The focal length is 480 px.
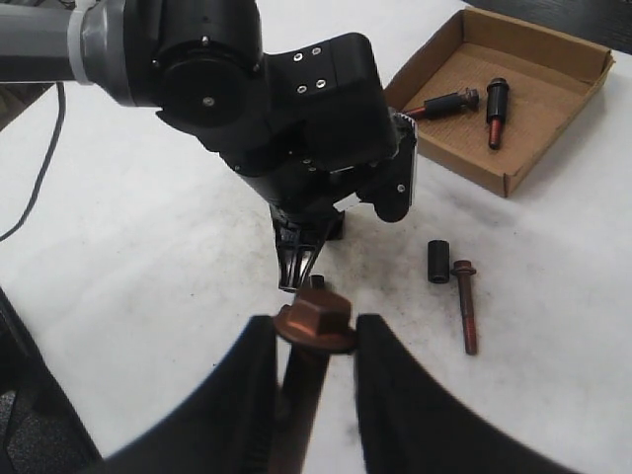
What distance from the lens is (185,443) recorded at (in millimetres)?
66

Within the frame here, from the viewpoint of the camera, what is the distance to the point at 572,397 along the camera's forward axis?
34.6 cm

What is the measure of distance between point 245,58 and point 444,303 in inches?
10.71

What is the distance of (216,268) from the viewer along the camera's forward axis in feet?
1.637

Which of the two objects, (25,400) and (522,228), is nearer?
(522,228)

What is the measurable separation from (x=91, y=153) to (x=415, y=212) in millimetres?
449

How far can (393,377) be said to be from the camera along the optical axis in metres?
0.086

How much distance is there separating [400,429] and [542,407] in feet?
1.091

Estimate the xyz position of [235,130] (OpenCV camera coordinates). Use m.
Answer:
(-0.044, -0.046, 0.264)

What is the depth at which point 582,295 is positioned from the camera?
0.376 metres

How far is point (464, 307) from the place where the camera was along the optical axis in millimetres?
391

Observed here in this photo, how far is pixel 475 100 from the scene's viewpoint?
0.477 metres

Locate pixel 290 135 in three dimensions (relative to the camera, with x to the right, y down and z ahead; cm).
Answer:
(-1.6, -4.8, 29.3)

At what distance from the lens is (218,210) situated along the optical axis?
535mm

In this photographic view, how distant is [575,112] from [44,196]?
0.626 metres

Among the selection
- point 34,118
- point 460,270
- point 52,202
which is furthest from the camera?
point 34,118

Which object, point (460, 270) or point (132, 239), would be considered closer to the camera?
point (460, 270)

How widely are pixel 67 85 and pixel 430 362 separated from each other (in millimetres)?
675

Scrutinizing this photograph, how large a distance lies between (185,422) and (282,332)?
0.137ft

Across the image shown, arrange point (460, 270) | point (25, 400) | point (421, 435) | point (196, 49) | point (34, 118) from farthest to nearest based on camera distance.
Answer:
point (34, 118) > point (25, 400) > point (460, 270) > point (196, 49) > point (421, 435)

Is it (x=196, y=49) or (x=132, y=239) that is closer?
(x=196, y=49)

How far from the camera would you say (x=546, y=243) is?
1.322 feet

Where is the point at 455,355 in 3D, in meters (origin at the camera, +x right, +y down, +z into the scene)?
(0.110, 0.111, 0.385)
